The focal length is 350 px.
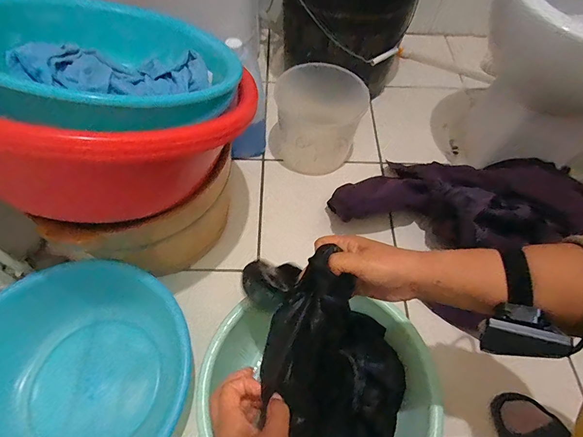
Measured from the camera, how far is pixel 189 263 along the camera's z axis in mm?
775

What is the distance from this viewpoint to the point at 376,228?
32.82 inches

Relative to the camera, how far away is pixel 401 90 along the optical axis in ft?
3.713

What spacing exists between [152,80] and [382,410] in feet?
2.078

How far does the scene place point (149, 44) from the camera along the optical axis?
0.597 meters

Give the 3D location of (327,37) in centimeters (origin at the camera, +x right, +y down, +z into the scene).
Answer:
(8.7, -43.5, 84.5)

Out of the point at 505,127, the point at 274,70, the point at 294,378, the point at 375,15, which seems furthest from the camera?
the point at 274,70

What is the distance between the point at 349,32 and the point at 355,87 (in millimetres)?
130

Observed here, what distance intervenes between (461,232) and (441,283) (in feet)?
1.298

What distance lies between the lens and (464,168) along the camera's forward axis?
0.843 metres

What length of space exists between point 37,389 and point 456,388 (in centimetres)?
73.5

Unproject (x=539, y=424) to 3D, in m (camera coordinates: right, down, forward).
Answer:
(0.430, 0.358, 0.613)

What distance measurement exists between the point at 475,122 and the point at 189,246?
0.826 m

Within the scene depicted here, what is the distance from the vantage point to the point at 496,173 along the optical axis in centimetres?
81.3

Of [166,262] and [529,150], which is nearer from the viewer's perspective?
[166,262]

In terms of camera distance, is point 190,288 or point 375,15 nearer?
point 190,288

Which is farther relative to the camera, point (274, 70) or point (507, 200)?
point (274, 70)

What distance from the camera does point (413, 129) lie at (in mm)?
1207

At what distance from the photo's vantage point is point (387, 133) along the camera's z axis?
4.073 feet

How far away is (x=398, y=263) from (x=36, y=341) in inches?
24.73

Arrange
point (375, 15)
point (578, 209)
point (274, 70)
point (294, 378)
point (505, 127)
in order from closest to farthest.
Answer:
point (294, 378)
point (578, 209)
point (375, 15)
point (505, 127)
point (274, 70)

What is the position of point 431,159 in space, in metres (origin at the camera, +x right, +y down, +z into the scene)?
(0.493, -0.208, 1.238)

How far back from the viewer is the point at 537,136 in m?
0.905
